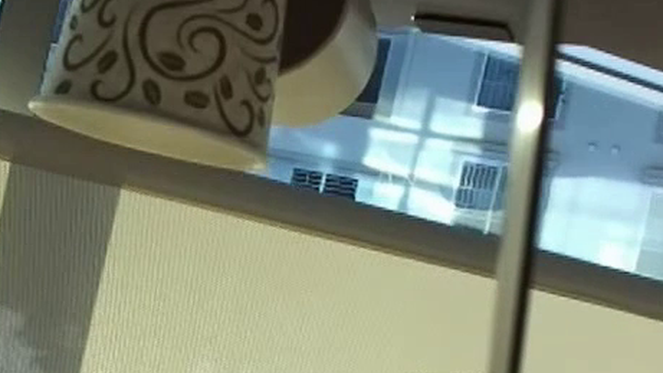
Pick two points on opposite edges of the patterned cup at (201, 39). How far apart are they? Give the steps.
True size ≈ 7.1 cm
Opposite edges: (66, 19), (279, 51)
Apparent size = √((279 - 66)² + (51 - 19)²) = 215 px
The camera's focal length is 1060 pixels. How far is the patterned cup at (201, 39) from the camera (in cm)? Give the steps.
Depth = focal length × true size / apparent size = 1060 × 7.1 / 215 = 35.0 cm
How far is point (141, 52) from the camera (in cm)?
33.5
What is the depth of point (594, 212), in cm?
120.9
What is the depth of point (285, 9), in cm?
37.1
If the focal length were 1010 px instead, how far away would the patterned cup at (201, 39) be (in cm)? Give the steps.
Depth = focal length × true size / apparent size = 1010 × 7.1 / 215 = 33.4 cm
